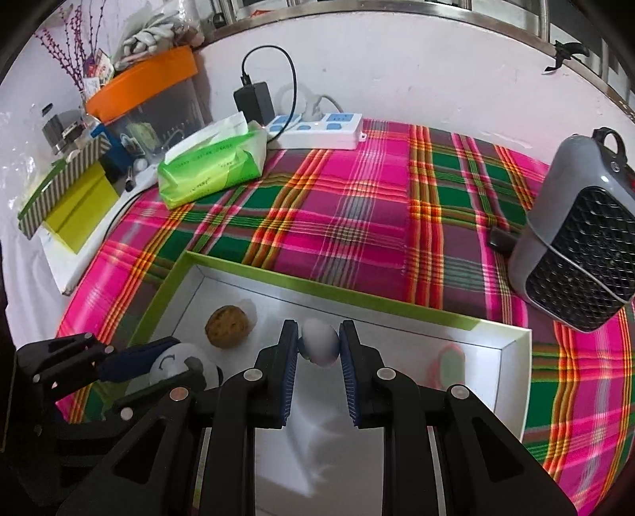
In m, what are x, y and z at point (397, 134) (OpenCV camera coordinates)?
(0.117, -0.189, 0.300)

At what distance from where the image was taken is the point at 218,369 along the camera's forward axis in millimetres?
142

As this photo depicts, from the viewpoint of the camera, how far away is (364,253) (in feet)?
0.609

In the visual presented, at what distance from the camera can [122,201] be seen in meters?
0.331

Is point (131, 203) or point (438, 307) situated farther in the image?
point (131, 203)

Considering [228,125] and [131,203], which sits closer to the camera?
[228,125]

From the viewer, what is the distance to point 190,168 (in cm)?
24.9

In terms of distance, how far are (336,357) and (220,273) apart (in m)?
0.108

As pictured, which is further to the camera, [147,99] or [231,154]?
[147,99]

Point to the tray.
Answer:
(317, 283)

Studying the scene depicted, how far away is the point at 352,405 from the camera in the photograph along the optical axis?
7.3 centimetres

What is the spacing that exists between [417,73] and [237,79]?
34.8 cm

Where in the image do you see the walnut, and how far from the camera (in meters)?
(229,326), 0.140 meters

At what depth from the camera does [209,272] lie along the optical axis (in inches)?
7.03

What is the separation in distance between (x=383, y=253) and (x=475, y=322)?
0.091 meters

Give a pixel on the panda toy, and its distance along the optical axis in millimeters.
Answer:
(178,363), 113 millimeters

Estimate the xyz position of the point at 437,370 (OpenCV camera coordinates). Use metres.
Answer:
(0.065, 0.056, 0.110)

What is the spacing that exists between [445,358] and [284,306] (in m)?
0.109

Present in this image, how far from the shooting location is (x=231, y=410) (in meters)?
0.060

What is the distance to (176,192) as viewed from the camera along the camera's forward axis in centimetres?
24.7

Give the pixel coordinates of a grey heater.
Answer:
(580, 253)
